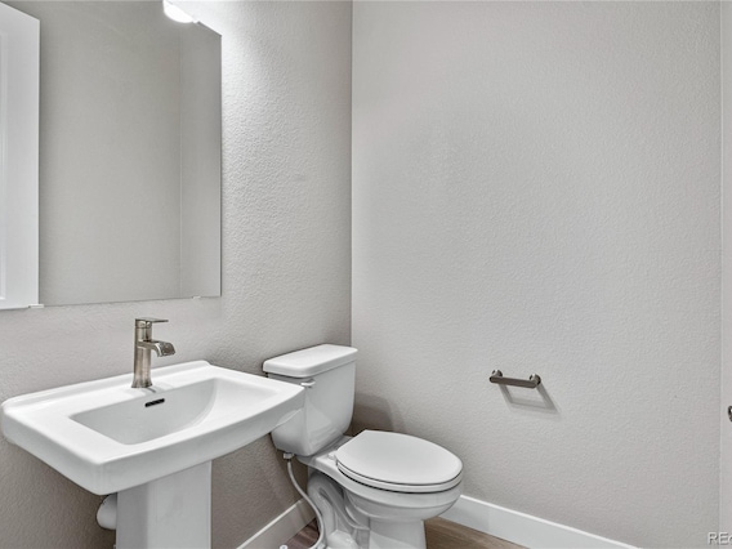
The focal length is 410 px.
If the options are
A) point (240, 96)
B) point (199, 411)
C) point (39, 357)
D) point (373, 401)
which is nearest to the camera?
point (39, 357)

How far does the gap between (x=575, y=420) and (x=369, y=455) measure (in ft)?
2.58

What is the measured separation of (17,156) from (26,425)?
1.96ft

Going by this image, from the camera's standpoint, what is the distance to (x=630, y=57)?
142cm

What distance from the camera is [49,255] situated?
40.3 inches

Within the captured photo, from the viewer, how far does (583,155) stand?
1503 mm

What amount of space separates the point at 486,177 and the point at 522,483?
1258 mm

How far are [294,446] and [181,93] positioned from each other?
1.27m

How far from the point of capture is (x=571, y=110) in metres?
1.52

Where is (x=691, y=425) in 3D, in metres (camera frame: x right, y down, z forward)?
(1.09, 0.51, 1.34)

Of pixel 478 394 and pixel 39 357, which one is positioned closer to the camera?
pixel 39 357

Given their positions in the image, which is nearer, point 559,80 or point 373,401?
point 559,80

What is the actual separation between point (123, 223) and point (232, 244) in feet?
1.14

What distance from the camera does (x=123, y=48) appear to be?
3.84 feet

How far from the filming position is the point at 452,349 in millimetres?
1776

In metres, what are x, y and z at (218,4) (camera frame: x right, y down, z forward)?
(-0.49, -0.90, 1.38)

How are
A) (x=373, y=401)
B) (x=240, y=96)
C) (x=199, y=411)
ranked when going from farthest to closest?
(x=373, y=401), (x=240, y=96), (x=199, y=411)

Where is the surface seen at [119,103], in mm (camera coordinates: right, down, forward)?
(-686, -476, 1166)

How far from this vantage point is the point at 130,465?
0.71 m

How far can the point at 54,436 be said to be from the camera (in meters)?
0.78

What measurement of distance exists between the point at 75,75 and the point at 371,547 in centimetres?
172

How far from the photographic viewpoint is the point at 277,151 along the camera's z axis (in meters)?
1.61
